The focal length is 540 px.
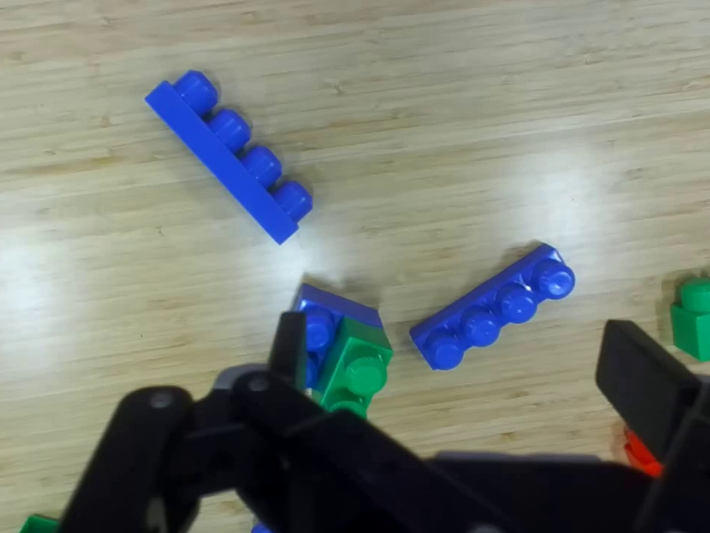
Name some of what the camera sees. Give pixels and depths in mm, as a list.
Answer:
- studs-up blue strip (493, 305): 403 mm

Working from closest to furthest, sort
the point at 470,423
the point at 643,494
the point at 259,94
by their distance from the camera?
the point at 643,494, the point at 259,94, the point at 470,423

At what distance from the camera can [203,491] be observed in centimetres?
11.4

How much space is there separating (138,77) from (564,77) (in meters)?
0.298

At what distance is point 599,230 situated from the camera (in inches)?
16.50

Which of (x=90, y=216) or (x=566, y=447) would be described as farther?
(x=566, y=447)

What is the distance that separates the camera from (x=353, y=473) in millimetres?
83

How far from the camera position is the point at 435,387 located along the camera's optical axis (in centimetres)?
44.3

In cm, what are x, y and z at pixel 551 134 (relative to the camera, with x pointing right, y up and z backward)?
(14.5, 9.7, -39.9)

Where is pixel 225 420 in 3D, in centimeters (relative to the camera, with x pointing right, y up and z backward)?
(-2.7, -3.2, -11.1)

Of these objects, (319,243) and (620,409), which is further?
(319,243)

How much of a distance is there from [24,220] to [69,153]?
60mm

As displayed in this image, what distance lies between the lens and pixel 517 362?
0.442 meters

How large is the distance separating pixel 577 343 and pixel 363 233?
0.654 feet

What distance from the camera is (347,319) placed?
0.369m

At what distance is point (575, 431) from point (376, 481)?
0.439 meters

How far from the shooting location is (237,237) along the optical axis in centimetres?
40.3

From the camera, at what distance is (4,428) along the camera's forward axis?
0.429 metres
